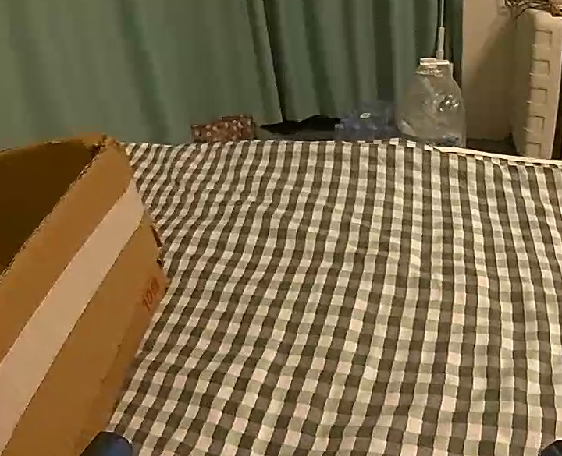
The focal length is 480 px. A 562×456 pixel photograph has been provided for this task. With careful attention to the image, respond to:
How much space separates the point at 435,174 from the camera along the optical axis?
1.539 feet

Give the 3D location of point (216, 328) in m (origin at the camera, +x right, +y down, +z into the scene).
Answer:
(-0.051, 0.078, 0.369)

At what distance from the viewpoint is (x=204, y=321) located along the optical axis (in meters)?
0.379

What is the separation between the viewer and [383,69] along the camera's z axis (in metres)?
2.045

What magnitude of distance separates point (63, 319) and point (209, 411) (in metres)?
0.115

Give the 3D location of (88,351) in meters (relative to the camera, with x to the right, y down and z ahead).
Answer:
(-0.126, 0.075, 0.286)

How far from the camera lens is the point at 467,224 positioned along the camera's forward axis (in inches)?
16.39

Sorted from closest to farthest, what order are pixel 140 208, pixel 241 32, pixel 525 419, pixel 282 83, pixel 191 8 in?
pixel 525 419 → pixel 140 208 → pixel 191 8 → pixel 241 32 → pixel 282 83

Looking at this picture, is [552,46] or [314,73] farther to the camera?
[314,73]

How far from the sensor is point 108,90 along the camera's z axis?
123.4cm

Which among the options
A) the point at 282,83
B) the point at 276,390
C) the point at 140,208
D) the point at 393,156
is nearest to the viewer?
the point at 276,390

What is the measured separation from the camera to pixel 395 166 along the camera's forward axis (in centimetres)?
48.2

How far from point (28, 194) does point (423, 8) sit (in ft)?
6.223

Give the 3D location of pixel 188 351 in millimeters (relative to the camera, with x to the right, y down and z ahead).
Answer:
(-72, 92, 355)

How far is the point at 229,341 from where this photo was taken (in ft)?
1.170

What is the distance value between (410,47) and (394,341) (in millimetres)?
1902

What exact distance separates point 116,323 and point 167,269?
0.117 meters

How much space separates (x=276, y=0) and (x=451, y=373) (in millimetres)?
2031

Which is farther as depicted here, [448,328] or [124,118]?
[124,118]

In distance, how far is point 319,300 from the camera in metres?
0.371

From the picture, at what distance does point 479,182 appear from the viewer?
0.454 m
